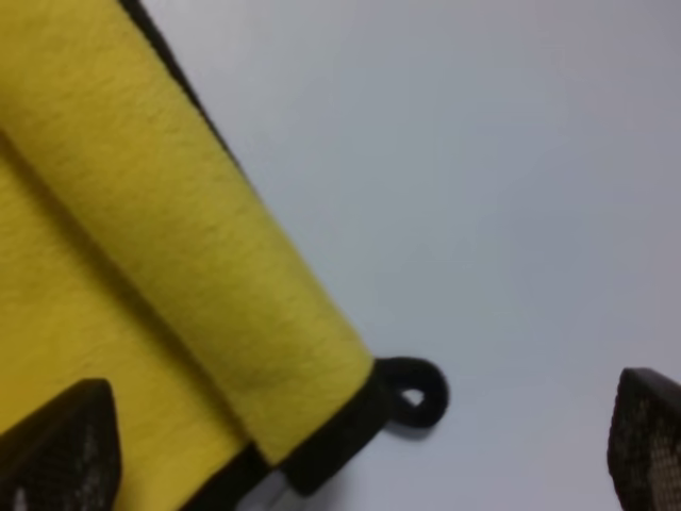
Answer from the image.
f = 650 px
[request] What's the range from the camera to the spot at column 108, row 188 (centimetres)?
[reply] The depth is 13.6 cm.
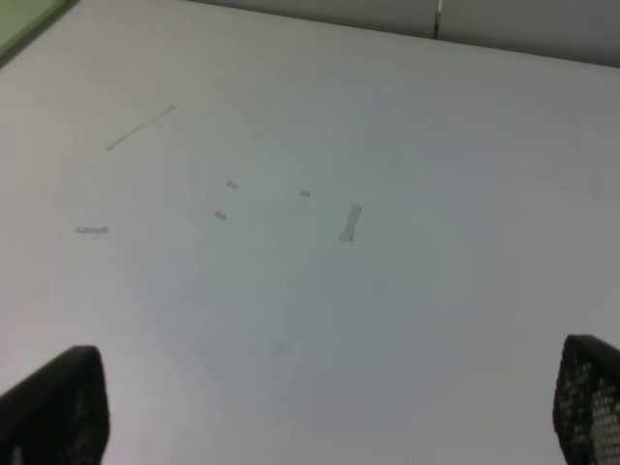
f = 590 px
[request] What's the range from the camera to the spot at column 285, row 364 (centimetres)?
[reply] The depth is 39.4 cm.
